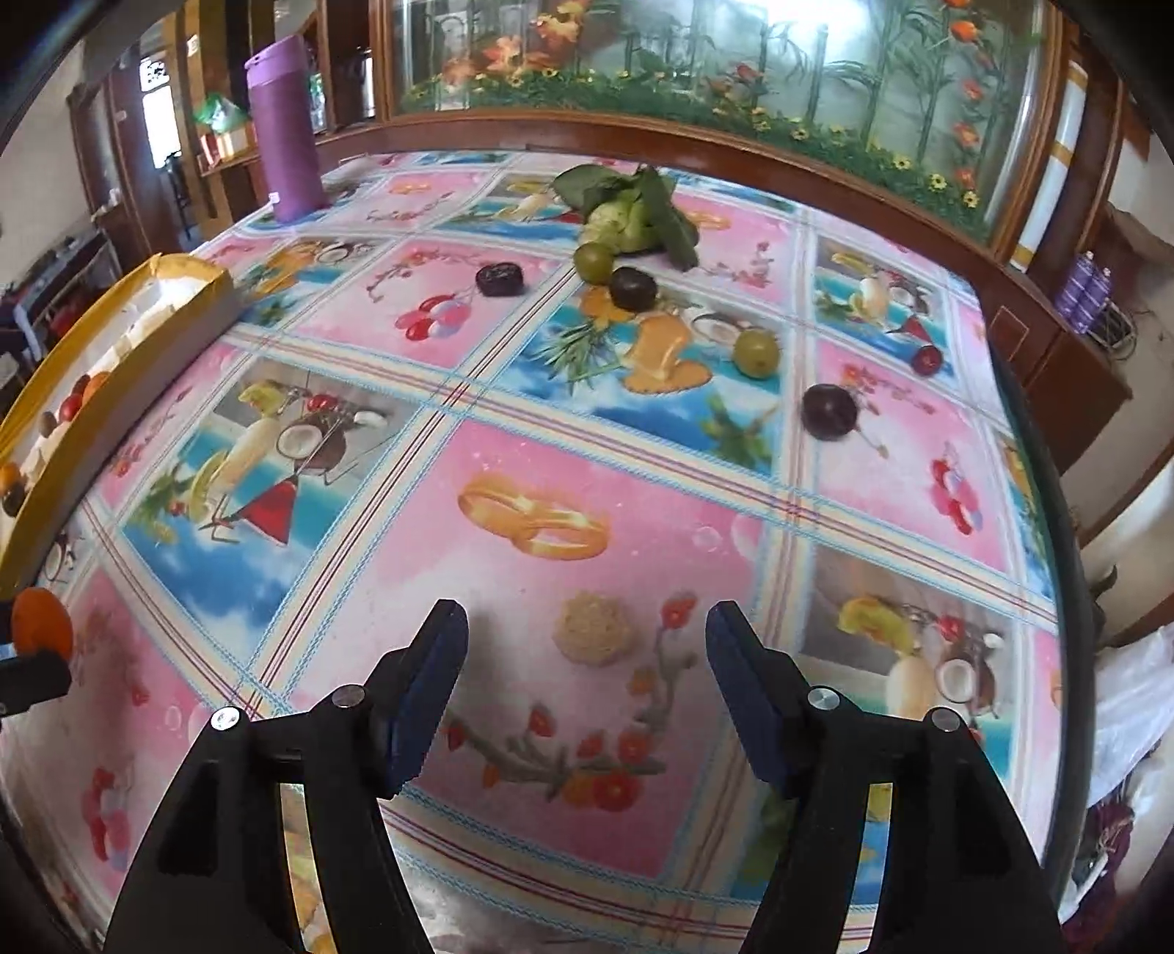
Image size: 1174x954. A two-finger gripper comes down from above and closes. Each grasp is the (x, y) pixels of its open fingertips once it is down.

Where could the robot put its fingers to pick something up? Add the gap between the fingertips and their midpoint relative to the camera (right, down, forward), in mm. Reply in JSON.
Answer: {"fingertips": [[779, 390], [865, 450]], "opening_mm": 49, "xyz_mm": [110, -32, 185]}

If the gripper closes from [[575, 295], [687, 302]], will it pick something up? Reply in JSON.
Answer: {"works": true}

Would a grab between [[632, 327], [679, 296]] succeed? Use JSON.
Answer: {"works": false, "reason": "slips"}

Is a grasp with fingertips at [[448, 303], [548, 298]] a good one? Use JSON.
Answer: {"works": false, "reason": "slips"}

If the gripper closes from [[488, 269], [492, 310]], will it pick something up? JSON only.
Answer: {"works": true}

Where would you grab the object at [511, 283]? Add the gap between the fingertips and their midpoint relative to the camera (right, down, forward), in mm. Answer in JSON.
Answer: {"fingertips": [[462, 289], [537, 287]], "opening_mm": 42, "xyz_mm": [-47, -113, 232]}

